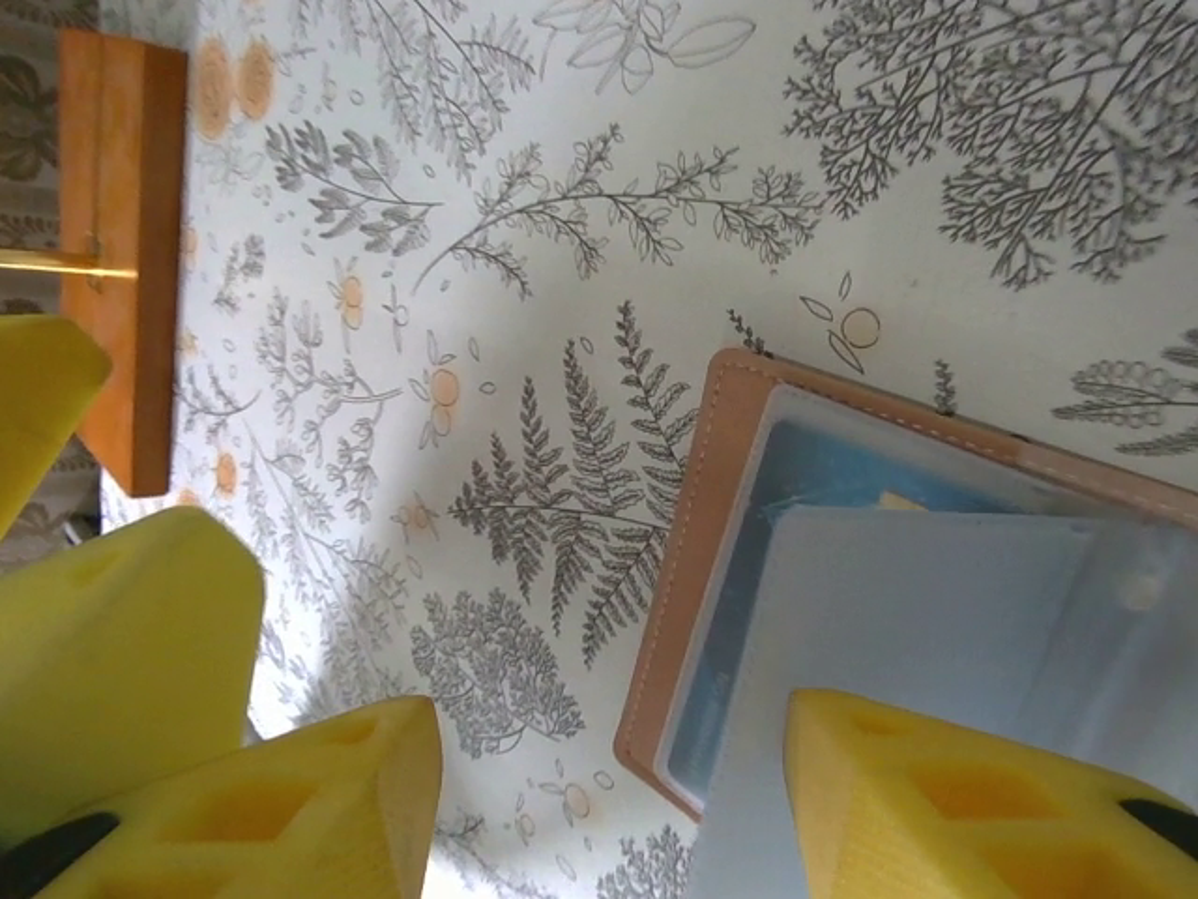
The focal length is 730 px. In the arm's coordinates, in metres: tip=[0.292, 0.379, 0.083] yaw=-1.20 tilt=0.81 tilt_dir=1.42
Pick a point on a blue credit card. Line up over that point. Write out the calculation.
Blue credit card: pixel (813, 467)
Going straight down, the gripper lands at: (840, 610)
Error right in the image ≈ -0.004 m
Error up in the image ≈ 0.027 m
Image right, in the arm's axes = (cos(yaw), sin(yaw)) = (cos(-1.20), sin(-1.20)) = (0.362, -0.932)
Image up, in the arm's axes = (-sin(yaw), cos(yaw)) = (0.932, 0.362)
Move = error right × image right + error up × image up = -0.004 × (0.362, -0.932) + 0.027 × (0.932, 0.362) = (0.024, 0.014) m
Goal = tip + move = (0.292, 0.379) + (0.024, 0.014) = (0.316, 0.393) m
Distance to move = √(0.024² + 0.014²) = 0.028 m
Lined up before the move (within 0.02 m)? 0.028 ≥ 0.02, so no
